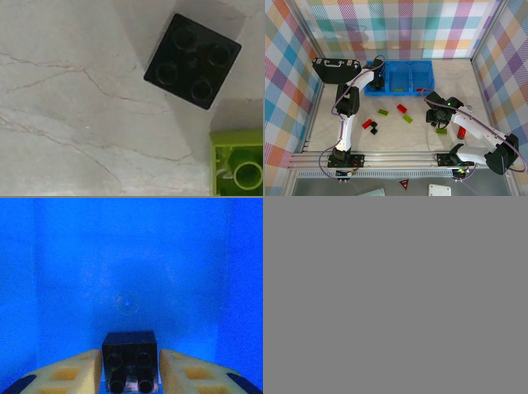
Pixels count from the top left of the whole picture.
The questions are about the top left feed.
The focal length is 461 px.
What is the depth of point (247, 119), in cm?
21.8
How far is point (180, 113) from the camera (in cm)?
21.8
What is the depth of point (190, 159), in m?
0.223
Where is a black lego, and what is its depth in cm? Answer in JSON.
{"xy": [193, 60], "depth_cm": 19.2}
